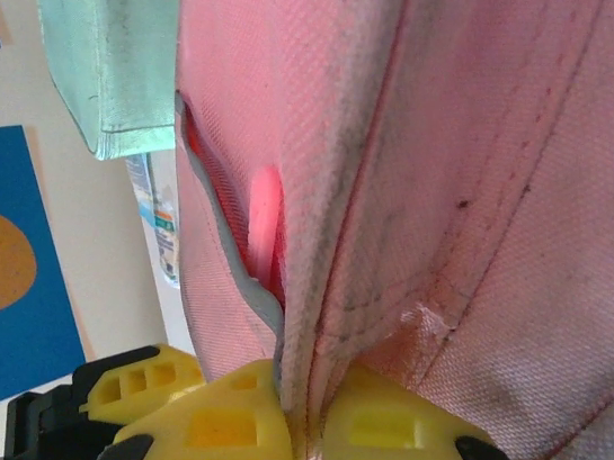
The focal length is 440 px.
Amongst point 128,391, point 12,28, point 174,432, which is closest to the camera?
point 174,432

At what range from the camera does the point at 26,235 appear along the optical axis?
0.666 m

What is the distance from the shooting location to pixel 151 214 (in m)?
0.628

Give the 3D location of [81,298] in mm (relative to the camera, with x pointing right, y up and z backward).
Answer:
(-376, -115, -728)

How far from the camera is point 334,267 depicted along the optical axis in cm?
6.9

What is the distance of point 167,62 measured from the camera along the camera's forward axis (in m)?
0.399

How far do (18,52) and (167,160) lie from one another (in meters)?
0.311

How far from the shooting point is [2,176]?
637 millimetres

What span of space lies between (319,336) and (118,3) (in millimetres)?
368

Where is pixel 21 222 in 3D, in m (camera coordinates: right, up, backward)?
(-0.435, 0.012, -0.661)

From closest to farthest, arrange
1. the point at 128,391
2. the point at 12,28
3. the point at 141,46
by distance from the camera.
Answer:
1. the point at 128,391
2. the point at 141,46
3. the point at 12,28

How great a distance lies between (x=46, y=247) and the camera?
0.686m

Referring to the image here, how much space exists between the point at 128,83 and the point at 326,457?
0.408 meters

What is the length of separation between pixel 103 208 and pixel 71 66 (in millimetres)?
326

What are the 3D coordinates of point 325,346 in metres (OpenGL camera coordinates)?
(0.003, -0.018, -0.070)

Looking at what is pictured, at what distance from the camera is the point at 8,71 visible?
0.620 metres

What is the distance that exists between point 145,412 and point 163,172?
0.418 m

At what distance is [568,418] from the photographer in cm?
8.5

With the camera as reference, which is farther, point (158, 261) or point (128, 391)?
point (158, 261)

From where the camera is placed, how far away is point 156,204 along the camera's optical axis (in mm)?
610

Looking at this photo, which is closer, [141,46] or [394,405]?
[394,405]

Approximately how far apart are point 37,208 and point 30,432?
0.579 m

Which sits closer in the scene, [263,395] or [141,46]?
[263,395]
